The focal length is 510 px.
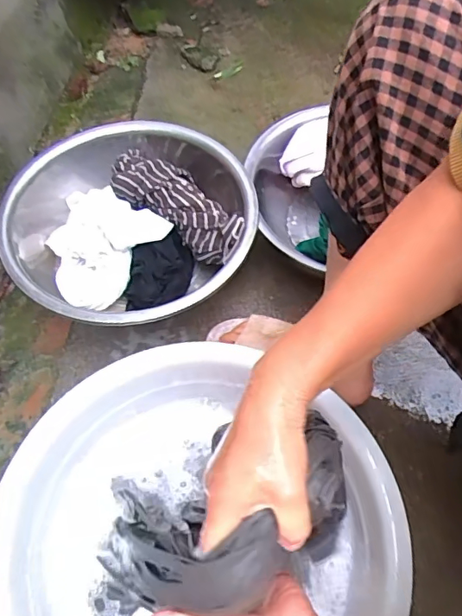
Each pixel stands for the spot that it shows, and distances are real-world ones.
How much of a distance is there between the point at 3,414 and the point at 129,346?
0.20 metres

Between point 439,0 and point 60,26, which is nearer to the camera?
point 439,0

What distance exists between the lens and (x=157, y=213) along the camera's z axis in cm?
82.6

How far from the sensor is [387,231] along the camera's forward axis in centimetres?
35.8

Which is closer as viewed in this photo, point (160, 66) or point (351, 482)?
point (351, 482)

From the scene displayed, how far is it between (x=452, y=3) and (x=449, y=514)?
22.17 inches

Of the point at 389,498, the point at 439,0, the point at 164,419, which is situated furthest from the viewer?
the point at 164,419

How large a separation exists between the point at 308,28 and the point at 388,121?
3.242 ft

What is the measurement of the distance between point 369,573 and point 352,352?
282 millimetres

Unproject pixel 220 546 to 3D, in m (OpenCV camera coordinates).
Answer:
(-0.007, 0.158, 0.339)

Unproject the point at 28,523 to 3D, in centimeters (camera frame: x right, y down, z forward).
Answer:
(-20.6, 22.1, 52.6)

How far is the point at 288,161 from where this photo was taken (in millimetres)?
854

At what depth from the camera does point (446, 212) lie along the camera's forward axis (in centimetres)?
33.5

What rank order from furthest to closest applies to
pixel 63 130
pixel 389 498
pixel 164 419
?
pixel 63 130 > pixel 164 419 > pixel 389 498

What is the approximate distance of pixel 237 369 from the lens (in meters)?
0.59

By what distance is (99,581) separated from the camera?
53.8 cm

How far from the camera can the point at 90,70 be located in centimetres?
118.7

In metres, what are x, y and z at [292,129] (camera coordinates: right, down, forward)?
(0.105, -0.306, 0.883)

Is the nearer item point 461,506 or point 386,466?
point 386,466

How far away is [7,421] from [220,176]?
525 millimetres

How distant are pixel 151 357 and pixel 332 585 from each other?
12.01 inches

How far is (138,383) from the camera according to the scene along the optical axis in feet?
1.90

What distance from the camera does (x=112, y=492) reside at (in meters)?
0.61
